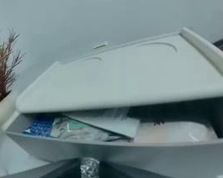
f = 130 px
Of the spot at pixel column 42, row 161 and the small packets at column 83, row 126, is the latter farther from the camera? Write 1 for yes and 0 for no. 0
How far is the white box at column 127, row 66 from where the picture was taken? It's 0.146 meters away.
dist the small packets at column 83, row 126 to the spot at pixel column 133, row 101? approx 0.064 meters
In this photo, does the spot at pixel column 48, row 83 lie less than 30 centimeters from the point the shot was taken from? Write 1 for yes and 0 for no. 1
